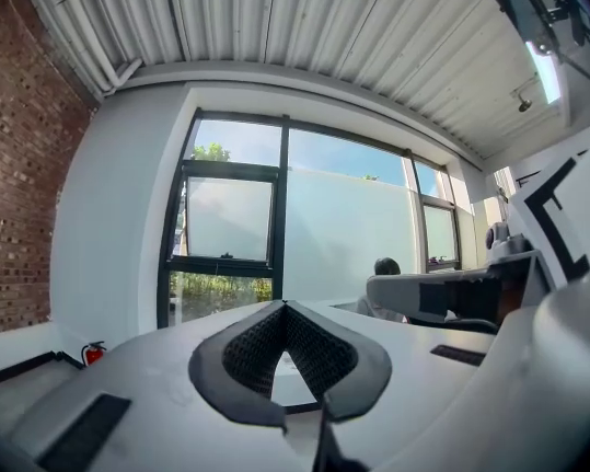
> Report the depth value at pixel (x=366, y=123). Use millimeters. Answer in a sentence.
Measured from the camera, pixel (x=366, y=123) is 1516 mm away.
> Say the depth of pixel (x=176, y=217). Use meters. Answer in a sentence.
In this image, the depth of pixel (x=176, y=217) is roughly 1.150 m.
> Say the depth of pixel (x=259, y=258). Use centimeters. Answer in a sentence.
Seen from the camera, pixel (x=259, y=258) lies at a depth of 162.7 cm.
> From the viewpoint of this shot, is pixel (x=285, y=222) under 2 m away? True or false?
True
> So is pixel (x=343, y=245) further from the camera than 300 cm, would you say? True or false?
False
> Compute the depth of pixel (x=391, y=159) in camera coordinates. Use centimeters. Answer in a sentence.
Along the camera's viewing axis, pixel (x=391, y=159) is 186.0 cm out.
